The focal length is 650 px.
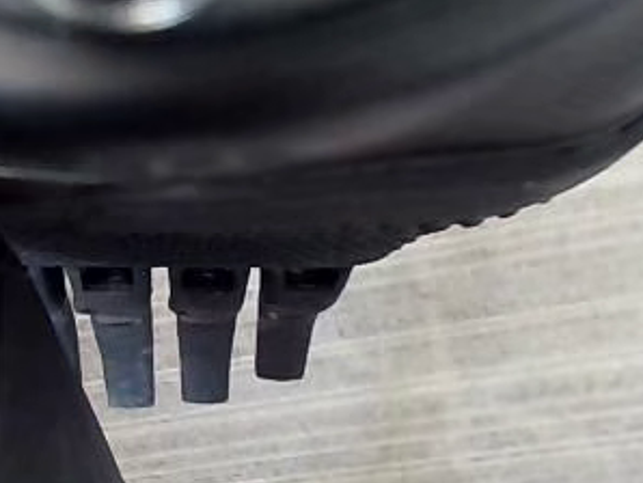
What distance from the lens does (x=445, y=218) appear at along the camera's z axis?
8.7cm

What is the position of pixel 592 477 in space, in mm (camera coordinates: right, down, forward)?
(236, 211, 610)

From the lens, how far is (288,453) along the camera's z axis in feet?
2.077

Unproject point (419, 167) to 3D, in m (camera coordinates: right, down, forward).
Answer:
(0.010, -0.008, 0.075)

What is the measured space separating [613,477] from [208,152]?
2.111 ft

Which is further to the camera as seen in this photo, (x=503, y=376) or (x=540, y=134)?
(x=503, y=376)

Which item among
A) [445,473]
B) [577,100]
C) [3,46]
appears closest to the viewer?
[3,46]

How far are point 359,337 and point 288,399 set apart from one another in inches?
3.68

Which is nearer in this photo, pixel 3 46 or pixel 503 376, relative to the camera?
pixel 3 46

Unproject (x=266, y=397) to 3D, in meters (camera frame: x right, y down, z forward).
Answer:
(-0.054, 0.157, 0.646)

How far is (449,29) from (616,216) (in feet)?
2.101

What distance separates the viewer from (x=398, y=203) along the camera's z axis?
81mm

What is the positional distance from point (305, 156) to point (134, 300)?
0.223 feet

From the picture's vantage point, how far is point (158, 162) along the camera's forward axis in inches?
2.49

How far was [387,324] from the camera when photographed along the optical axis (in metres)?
0.647

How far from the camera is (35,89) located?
51 mm

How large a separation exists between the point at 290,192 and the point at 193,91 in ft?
0.067

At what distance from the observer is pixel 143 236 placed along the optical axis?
0.079 metres

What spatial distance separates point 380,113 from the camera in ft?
0.219

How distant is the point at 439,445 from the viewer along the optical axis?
62.3 cm

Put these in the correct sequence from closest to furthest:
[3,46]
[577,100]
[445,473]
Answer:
[3,46] → [577,100] → [445,473]

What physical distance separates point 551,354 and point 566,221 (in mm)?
122

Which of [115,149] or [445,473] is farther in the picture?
[445,473]
